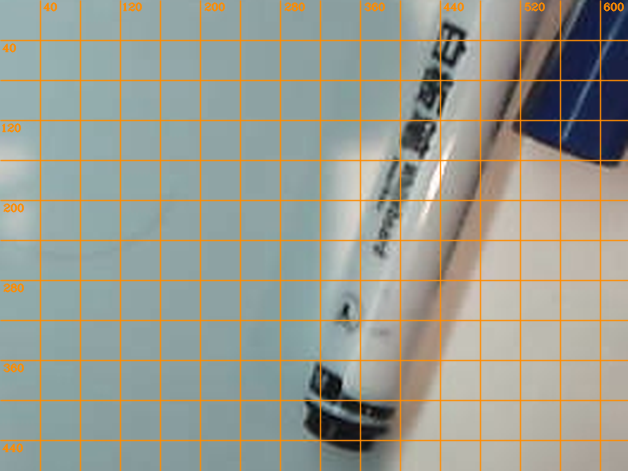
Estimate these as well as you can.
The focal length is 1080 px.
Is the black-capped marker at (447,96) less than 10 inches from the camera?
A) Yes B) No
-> A) Yes
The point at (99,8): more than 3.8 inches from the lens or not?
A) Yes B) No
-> A) Yes
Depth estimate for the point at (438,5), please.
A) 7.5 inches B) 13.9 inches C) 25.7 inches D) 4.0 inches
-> A) 7.5 inches
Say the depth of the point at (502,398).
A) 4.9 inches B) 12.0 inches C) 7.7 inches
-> C) 7.7 inches
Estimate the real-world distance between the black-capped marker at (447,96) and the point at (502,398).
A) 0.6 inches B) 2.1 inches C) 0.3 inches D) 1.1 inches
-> B) 2.1 inches
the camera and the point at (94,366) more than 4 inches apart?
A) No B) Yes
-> B) Yes
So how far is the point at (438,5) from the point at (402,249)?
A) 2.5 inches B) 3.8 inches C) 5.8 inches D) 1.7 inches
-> D) 1.7 inches
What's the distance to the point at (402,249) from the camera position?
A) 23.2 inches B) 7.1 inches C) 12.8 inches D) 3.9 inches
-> B) 7.1 inches
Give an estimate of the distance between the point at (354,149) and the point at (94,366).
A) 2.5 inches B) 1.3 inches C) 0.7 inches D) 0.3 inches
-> A) 2.5 inches
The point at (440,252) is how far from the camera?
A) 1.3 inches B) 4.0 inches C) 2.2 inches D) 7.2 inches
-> D) 7.2 inches
